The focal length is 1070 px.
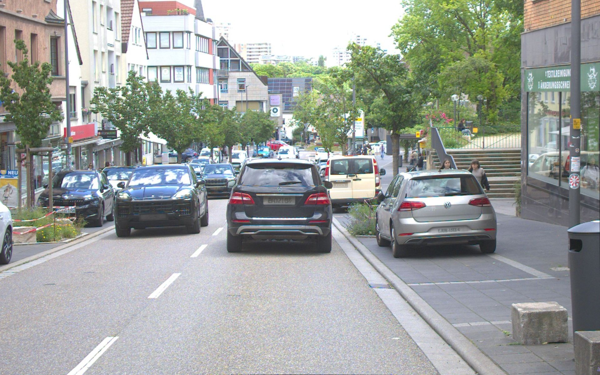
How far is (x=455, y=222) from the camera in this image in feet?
57.5

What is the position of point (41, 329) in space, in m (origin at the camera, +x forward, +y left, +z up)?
(10.77, 2.58, -1.45)

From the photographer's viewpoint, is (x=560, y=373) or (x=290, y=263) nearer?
(x=560, y=373)

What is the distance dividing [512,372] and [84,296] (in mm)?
6965

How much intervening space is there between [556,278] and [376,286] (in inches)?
95.7

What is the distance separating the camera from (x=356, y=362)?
878cm

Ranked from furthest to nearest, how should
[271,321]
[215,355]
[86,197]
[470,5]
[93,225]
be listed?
[470,5], [86,197], [93,225], [271,321], [215,355]

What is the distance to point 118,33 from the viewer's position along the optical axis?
6580 cm

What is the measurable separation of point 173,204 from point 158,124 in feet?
57.7

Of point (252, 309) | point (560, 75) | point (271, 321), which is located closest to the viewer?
point (271, 321)

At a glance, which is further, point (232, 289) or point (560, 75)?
point (560, 75)

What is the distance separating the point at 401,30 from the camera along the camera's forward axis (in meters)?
68.9

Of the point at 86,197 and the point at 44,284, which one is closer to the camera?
the point at 44,284

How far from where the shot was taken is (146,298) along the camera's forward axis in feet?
43.3

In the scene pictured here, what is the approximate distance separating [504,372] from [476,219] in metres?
9.44

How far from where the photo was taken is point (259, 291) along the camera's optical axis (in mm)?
13925

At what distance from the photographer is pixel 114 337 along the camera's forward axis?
9.98 m

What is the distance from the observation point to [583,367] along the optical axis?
7379mm

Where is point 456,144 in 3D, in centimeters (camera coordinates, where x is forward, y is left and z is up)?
(4716, -699, 170)

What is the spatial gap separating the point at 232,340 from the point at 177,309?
8.07ft

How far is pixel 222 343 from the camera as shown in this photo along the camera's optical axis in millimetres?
9693

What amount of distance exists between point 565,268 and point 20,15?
85.7ft

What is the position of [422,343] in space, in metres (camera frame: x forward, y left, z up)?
(9.77, -1.14, -1.45)
